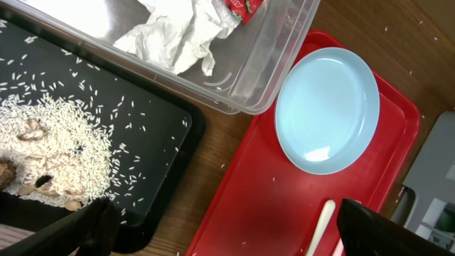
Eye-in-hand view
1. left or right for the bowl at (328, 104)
right
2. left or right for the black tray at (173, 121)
left
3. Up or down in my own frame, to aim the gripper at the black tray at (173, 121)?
down
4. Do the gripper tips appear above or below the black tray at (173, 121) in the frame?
below
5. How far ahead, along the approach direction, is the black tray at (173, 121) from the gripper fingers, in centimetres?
about 19.2 cm
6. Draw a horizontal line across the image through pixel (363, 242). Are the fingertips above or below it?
above
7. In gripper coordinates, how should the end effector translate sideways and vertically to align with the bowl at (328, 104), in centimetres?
right by 15.4 cm and down by 4.9 cm
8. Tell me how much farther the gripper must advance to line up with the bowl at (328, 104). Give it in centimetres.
about 26.4 cm
